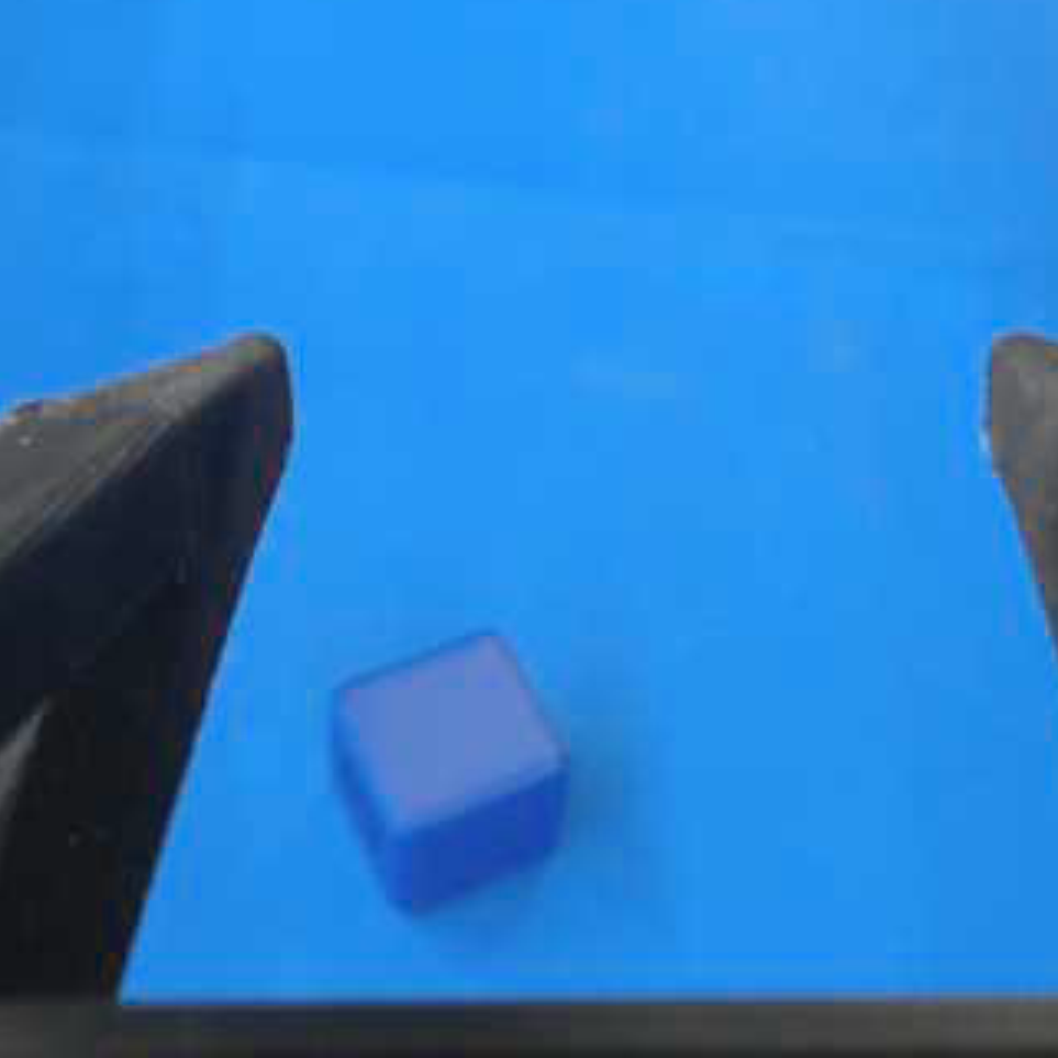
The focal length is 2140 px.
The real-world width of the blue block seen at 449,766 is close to 47 millimetres.
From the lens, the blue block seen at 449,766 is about 446 millimetres away.
